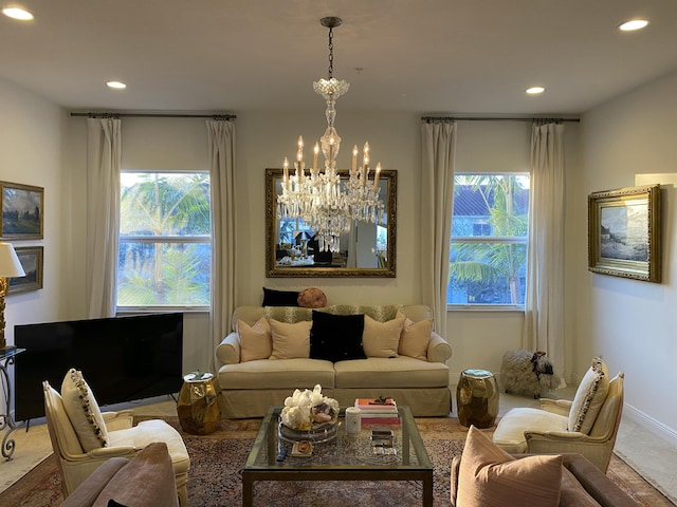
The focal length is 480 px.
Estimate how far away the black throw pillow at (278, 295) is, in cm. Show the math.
Opposite edges: (262, 296), (298, 297)
True size ≈ 36.8 cm
Apparent size = √((298 - 262)² + (297 - 296)²) = 36 px
Depth = focal length × true size / apparent size = 480 × 36.8 / 36 = 490.7 cm
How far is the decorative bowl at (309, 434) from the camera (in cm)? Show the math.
Opposite edges: (278, 431), (337, 431)
True size ≈ 35.2 cm
Apparent size = 337 - 278 = 59 px
Depth = focal length × true size / apparent size = 480 × 35.2 / 59 = 286.4 cm
